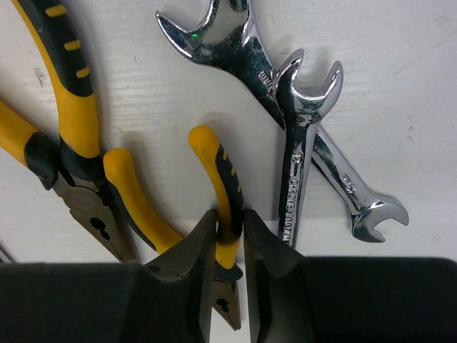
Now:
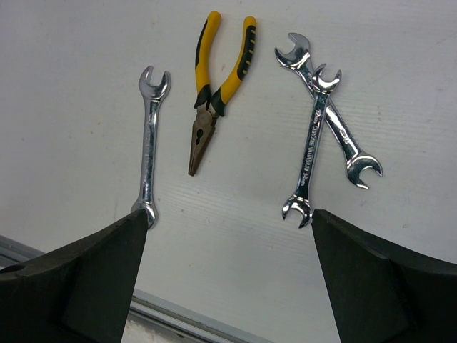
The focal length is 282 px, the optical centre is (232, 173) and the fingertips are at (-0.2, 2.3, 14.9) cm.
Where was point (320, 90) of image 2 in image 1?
[296, 116]
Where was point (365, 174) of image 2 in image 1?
[383, 225]
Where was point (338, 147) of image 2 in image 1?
[334, 191]
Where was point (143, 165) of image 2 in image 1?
out of view
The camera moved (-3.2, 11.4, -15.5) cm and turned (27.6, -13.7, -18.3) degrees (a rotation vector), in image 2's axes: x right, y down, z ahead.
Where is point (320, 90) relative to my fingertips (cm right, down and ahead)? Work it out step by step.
Match in image 1: (296, 116)
Lens distortion: small
Corrected for the turn = (296, 116) rotated by (-27.6, 13.7, 18.3) degrees = (371, 293)
Disparity in y = 293 − 90 = 203 px
Pixels from centre = 293 − 173 = 120 px
Depth = (focal length × move down − pixels from centre × move ahead) ÷ disparity = (282 × 11.4 − 120 × (-15.5)) ÷ 203 = (3214.8 − (-1860)) ÷ 203 = 5074.8 ÷ 203 = 25.0 cm
Right of the camera = (x − centre x) × depth ÷ focal length = (320 − 232) × 25.0 ÷ 282 = 7.8 cm
Down from the camera = (y − centre y) × depth ÷ focal length = (90 − 173) × 25.0 ÷ 282 = -7.4 cm
Offset = (right, down, depth) − fingertips = (7.8, -7.4, 25.0) − (-0.2, 2.3, 14.9) = (8.0, -9.7, 10.1) cm
Is that point where the fingertips would close? no
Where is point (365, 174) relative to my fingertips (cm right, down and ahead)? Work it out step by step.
Match in image 1: (383, 225)
Lens distortion: small
Corrected for the turn = (383, 225) rotated by (-27.6, 13.7, 18.3) degrees = (493, 522)
Disparity in y = 522 − 174 = 348 px
Pixels from centre = 522 − 173 = 349 px
Depth = (focal length × move down − pixels from centre × move ahead) ÷ disparity = (282 × 11.4 − 349 × (-15.5)) ÷ 348 = (3214.8 − (-5409.5)) ÷ 348 = 8624.3 ÷ 348 = 24.8 cm
Right of the camera ≈ 11.9 cm
Down from the camera ≈ 0.1 cm
Offset = (right, down, depth) − fingertips = (11.9, 0.1, 24.8) − (-0.2, 2.3, 14.9) = (12.1, -2.2, 9.9) cm
Is that point where the fingertips would close? no
